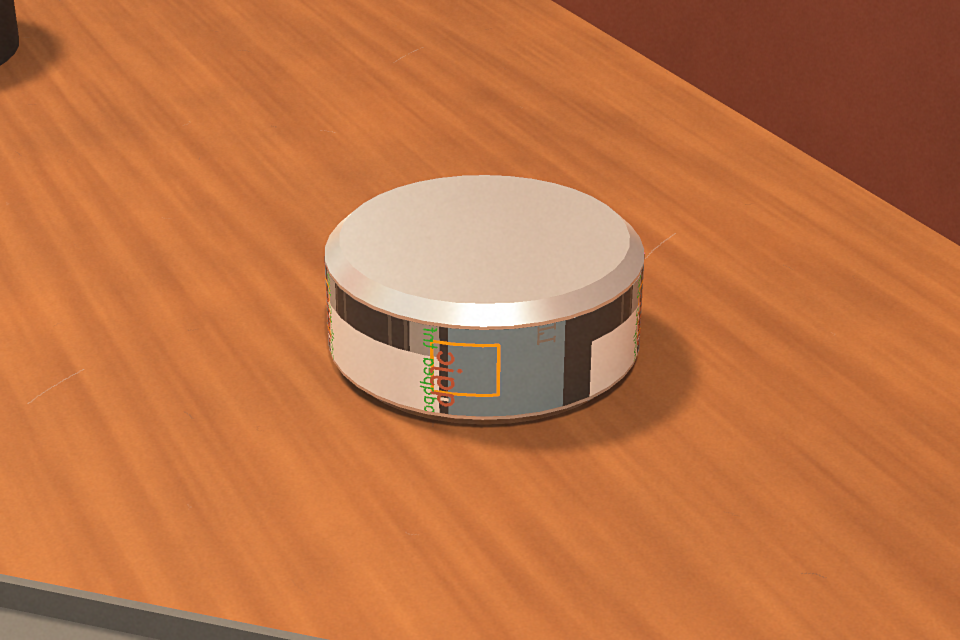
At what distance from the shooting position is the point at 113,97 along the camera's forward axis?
0.629m

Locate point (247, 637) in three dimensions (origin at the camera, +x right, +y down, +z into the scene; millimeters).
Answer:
(-48, 65, 347)

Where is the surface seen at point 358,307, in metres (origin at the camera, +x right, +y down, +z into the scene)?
(-0.031, -0.003, 0.428)

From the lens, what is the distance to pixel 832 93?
1.851 ft

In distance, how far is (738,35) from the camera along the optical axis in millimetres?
607

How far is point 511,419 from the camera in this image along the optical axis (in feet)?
1.408

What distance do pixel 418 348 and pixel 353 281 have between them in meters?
0.026

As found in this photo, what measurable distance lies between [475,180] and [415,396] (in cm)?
7.9

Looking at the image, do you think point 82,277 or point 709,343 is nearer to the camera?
point 709,343

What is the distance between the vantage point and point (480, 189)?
47.5cm

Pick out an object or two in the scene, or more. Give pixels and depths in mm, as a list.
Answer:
- can (484,298): 419 mm

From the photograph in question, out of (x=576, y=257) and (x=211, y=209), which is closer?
(x=576, y=257)

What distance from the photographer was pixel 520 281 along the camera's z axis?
0.427 m

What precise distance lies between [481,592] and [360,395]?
0.290ft

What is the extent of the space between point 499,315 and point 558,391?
1.09 inches

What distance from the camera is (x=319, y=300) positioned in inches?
19.34

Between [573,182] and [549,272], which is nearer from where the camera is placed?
[549,272]

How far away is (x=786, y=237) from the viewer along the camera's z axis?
1.732ft
